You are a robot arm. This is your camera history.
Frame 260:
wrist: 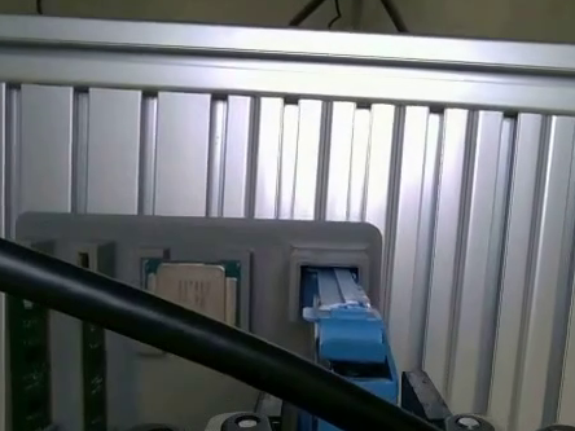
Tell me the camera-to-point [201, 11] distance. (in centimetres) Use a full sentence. In this image, the depth of point [201, 11] is roughly 112.7 centimeters.
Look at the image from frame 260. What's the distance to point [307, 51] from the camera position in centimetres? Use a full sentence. The distance from the camera to point [307, 51] is 28.5 centimeters.
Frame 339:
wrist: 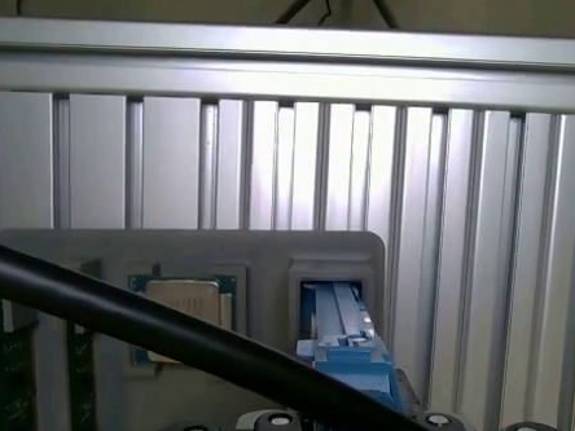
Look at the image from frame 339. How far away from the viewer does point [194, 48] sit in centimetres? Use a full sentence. Point [194, 48] appears at a camera distance of 27.1 centimeters.
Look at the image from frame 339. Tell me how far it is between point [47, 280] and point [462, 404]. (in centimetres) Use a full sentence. Point [47, 280] and point [462, 404] are 25.1 centimeters apart.
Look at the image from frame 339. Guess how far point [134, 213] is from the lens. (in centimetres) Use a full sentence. Point [134, 213] is at a depth of 27.5 centimeters.
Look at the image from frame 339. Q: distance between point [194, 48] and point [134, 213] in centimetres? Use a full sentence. In the real scene, point [194, 48] and point [134, 213] are separated by 9.1 centimeters, point to point.
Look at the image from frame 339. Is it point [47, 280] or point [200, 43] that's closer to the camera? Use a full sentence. Of point [47, 280] and point [200, 43], the camera is closer to point [47, 280].
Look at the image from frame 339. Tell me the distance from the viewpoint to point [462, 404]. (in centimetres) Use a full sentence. From where the picture was taken, point [462, 404] is about 26.6 centimeters away.
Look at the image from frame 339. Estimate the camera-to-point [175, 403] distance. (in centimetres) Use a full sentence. From where the picture was taken, point [175, 403] is about 27.0 centimeters away.
